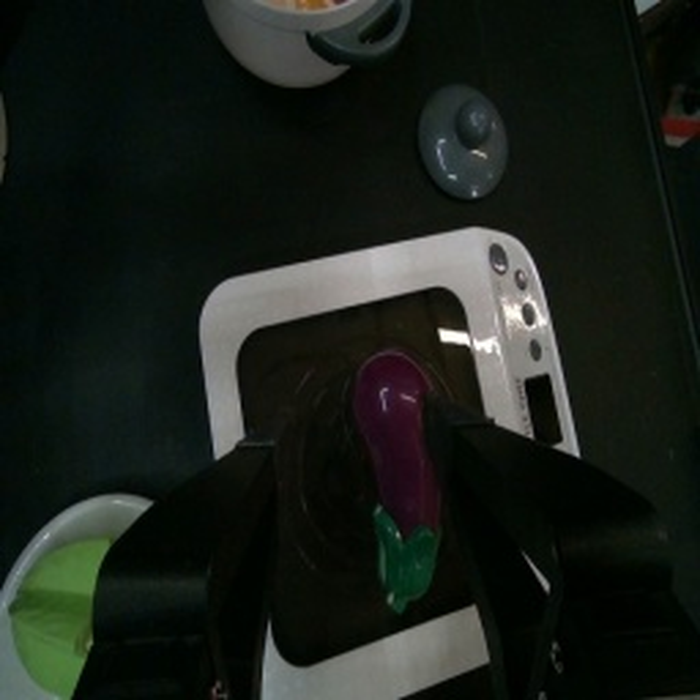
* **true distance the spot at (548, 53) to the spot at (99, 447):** 330 millimeters
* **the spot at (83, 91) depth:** 236 millimeters
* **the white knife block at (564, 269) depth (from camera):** no white knife block in view
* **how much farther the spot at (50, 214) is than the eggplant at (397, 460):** 51 millimeters
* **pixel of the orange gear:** not in frame
